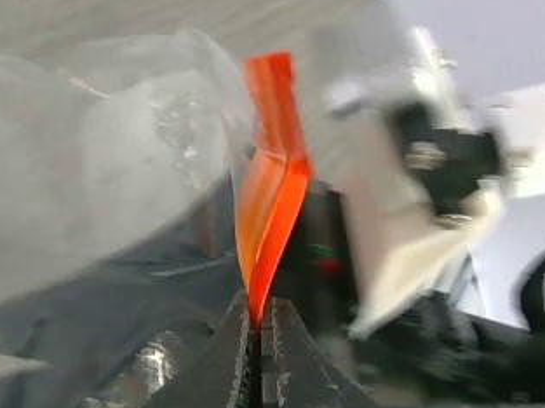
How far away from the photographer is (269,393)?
0.294ft

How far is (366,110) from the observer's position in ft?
0.501

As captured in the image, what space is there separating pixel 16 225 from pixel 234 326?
214mm

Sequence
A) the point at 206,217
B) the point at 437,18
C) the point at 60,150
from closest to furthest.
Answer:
the point at 206,217, the point at 60,150, the point at 437,18

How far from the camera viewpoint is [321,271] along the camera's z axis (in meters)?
0.175

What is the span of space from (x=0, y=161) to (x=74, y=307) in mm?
109

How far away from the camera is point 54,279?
12.17 inches

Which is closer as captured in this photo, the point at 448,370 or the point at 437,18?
the point at 448,370

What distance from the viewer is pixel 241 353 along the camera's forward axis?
105 millimetres

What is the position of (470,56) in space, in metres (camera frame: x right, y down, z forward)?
(0.217, -0.160, 0.747)

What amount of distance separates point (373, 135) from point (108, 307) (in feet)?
0.373

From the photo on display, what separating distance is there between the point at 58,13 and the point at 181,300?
0.219 metres

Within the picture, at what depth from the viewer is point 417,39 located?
0.510ft

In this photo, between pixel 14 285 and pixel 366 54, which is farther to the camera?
pixel 14 285

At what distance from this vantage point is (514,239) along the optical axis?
0.825 metres

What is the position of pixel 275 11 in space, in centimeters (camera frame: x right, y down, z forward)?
(0.3, -15.3, 54.8)

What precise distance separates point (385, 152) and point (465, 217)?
0.024 metres

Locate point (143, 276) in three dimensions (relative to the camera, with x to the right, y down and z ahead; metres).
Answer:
(-0.041, 0.023, 0.219)

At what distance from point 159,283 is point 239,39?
31.9 centimetres

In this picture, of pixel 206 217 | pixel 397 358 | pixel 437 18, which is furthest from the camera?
pixel 437 18

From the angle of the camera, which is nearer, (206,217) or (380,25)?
(380,25)

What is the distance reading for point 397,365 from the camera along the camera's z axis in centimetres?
19.0

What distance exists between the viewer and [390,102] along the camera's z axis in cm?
14.7
